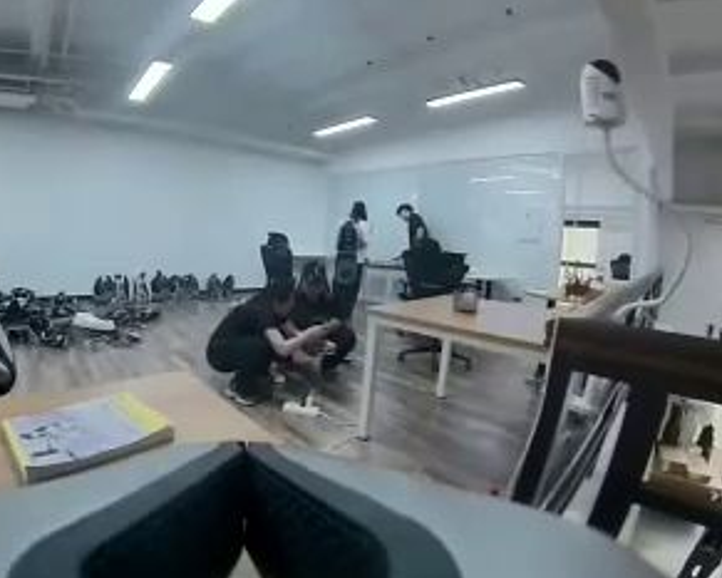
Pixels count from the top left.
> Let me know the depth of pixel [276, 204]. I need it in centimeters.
648.1cm
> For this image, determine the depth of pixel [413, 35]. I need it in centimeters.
409.8cm
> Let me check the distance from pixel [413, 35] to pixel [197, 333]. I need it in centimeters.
433.8cm
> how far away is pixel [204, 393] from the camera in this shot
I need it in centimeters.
76.7cm
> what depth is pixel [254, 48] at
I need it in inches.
163.4in
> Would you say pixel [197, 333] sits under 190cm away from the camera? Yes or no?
no
